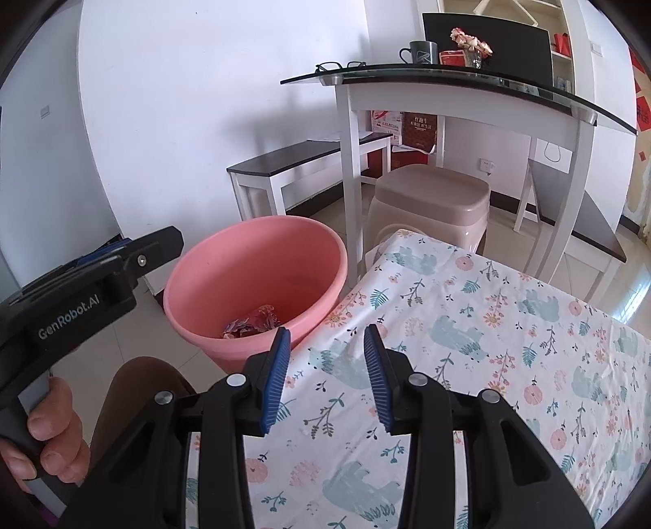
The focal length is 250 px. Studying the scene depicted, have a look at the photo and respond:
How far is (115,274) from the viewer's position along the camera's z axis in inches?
2.45

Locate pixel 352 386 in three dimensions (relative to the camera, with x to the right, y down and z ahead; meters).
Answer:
(0.021, 0.099, 0.193)

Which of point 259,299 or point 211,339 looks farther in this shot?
point 259,299

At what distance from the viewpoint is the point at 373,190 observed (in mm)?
1694

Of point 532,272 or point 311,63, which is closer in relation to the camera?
point 532,272

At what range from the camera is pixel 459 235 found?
18.81 inches

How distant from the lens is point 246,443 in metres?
0.15

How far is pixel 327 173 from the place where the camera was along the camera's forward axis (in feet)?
4.96

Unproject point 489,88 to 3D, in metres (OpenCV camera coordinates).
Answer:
(0.324, -0.357, 0.320)

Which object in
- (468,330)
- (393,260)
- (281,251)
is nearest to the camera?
(468,330)

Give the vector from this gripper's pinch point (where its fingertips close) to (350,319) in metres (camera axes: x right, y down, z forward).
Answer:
(0.023, 0.014, 0.113)

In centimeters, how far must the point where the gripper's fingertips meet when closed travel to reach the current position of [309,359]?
9.4

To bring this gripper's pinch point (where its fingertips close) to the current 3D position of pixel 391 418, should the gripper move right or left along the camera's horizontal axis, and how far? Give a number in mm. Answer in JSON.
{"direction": "right", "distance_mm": 18}

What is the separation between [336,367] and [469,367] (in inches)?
4.85

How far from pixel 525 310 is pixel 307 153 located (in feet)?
3.19

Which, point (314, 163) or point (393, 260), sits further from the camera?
point (314, 163)

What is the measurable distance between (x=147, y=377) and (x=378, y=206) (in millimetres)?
584

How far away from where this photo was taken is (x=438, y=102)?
0.42 metres

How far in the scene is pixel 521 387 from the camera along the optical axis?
0.16 metres

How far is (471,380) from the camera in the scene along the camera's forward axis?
0.18 metres

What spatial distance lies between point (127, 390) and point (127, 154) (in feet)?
2.71

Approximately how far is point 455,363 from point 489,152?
1.67m

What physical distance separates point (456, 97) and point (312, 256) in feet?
1.49

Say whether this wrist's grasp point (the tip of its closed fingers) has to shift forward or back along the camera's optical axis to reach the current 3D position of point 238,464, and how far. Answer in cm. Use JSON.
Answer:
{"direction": "back", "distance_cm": 8.5}

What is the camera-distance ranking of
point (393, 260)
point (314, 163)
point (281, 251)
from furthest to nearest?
point (314, 163) > point (281, 251) > point (393, 260)

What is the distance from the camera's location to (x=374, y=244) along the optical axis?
65.2cm

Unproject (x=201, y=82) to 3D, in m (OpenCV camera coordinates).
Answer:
(-0.496, -0.736, 0.695)
